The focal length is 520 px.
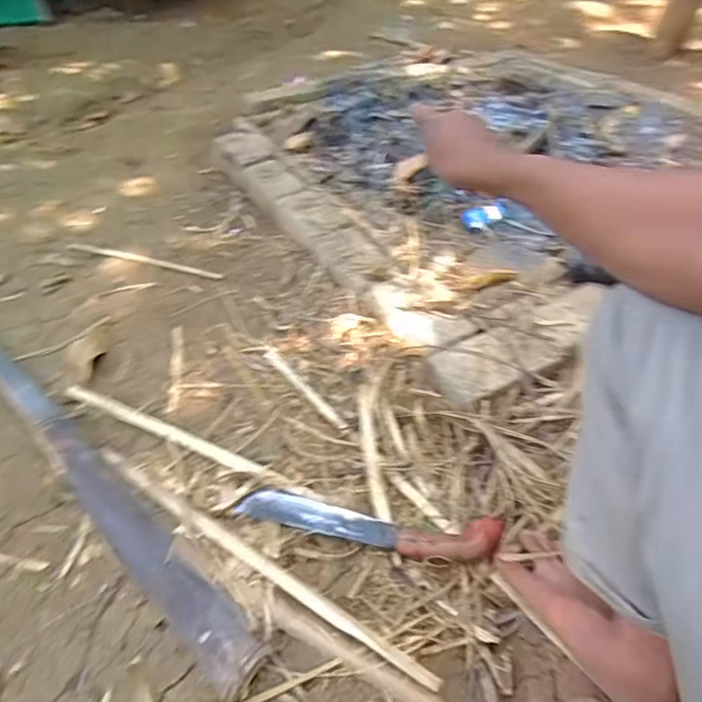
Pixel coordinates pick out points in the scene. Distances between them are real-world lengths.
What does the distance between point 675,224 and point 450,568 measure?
480mm

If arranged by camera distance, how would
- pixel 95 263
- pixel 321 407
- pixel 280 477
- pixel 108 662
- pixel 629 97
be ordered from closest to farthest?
pixel 108 662 → pixel 280 477 → pixel 321 407 → pixel 95 263 → pixel 629 97

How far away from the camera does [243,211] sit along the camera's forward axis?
1385 millimetres

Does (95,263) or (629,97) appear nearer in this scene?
(95,263)

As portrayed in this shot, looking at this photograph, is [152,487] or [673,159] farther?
[673,159]

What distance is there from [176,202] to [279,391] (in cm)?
86.7

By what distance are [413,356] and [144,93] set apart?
234.9 centimetres

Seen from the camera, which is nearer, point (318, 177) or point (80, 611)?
point (80, 611)

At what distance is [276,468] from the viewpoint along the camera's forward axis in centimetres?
77.2

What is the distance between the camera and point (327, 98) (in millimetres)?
1766

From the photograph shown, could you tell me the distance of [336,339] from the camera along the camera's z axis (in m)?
0.982

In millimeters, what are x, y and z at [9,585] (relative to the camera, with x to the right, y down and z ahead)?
(-452, 310, 683)

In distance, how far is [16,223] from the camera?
4.702ft

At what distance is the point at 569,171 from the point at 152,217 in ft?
4.110

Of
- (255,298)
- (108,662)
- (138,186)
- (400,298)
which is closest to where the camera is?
(108,662)

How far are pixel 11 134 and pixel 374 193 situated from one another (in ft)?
5.568

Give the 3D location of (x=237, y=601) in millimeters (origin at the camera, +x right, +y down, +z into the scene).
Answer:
(-141, 309, 639)

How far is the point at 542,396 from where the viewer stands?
2.759ft

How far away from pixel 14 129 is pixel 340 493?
228.0 centimetres

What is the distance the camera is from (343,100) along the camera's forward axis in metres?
1.808

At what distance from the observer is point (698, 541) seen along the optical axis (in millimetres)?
380

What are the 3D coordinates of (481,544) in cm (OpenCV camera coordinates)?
(16.1, 23.9, 63.9)

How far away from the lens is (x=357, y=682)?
0.579m
